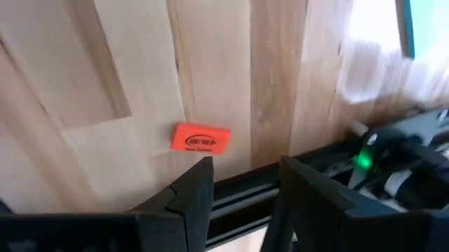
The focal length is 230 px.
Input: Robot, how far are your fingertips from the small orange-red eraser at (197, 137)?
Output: approximately 0.077 m
